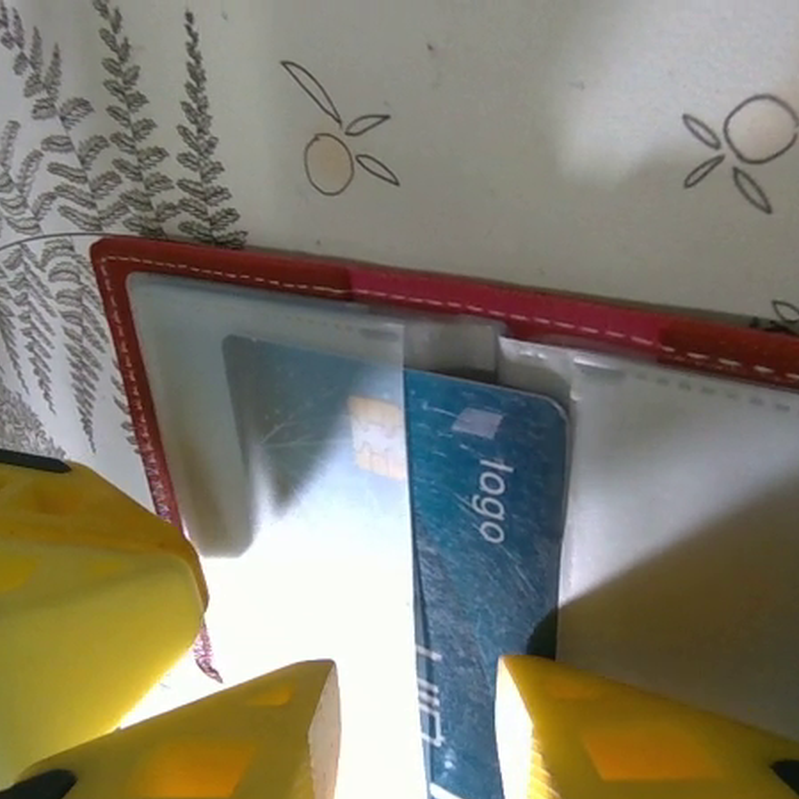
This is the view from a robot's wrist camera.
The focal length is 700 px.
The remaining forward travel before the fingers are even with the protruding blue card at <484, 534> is 7 millimeters.
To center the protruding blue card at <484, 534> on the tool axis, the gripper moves 9 millimeters right and 20 millimeters up.
